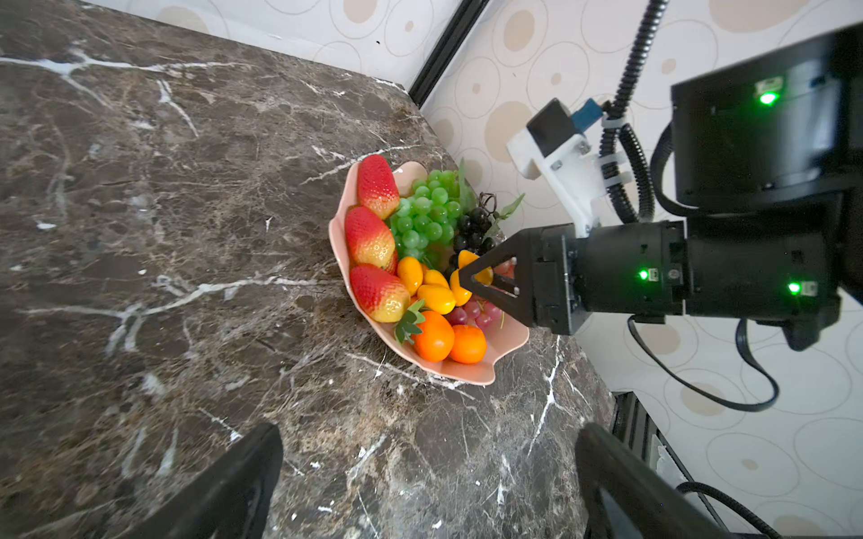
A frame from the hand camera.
Q1. How far forward along the approach axis does the pale pink fruit bowl @ 508,337 sit relative to the gripper's fingertips? In millimetres, please. Digits only.
A1. 205

Q2. Does the red-and-yellow strawberry @ 366,231 lie left or right of the jaws?
A2. left

Q3. Left/right offset of the pale pink fruit bowl @ 508,337 with respect to the end effector? In millimetres, please. Digits only. Count right as positive.
A3. 92

